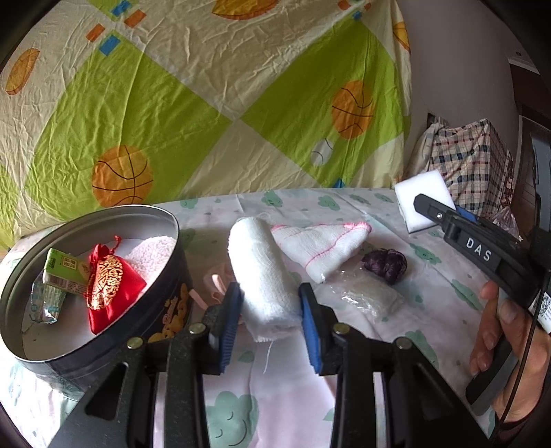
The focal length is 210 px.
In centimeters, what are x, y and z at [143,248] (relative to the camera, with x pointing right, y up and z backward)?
(-15.1, -1.5, -22.0)

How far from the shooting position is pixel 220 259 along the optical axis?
26.7 centimetres

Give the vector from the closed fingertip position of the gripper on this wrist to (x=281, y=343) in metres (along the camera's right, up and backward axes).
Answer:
(0.011, -0.059, -0.037)

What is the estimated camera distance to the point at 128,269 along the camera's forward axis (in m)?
0.18

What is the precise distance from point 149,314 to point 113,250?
14.2 centimetres

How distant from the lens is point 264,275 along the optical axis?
0.11m

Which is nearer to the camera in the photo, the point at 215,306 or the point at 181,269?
the point at 215,306

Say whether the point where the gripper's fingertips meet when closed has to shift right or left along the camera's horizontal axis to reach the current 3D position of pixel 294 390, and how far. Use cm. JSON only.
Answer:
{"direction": "right", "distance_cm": 2.0}

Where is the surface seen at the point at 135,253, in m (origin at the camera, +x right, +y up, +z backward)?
(-0.161, -0.021, -0.217)

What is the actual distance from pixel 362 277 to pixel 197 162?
371 millimetres

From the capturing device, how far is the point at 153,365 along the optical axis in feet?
0.20

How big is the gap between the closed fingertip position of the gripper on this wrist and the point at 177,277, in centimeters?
8.9

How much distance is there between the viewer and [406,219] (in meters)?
0.18

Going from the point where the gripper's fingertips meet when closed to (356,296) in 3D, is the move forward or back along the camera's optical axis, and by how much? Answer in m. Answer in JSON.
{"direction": "forward", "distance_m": 0.062}

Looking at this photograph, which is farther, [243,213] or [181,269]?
[243,213]

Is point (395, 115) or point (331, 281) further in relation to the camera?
point (395, 115)

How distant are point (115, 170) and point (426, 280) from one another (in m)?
0.57

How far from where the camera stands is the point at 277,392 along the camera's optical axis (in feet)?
0.42

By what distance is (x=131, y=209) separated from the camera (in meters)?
0.27

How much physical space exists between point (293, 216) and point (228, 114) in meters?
0.24

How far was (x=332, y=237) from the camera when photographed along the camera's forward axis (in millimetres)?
256

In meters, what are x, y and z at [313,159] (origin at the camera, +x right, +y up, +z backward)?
(0.107, 0.184, -0.479)

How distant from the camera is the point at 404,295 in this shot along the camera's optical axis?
209mm

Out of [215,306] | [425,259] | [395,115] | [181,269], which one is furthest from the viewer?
[395,115]

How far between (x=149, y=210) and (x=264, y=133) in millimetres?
292

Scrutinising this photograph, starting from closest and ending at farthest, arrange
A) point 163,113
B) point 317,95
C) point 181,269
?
1. point 181,269
2. point 163,113
3. point 317,95

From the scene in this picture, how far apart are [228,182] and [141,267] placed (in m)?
0.31
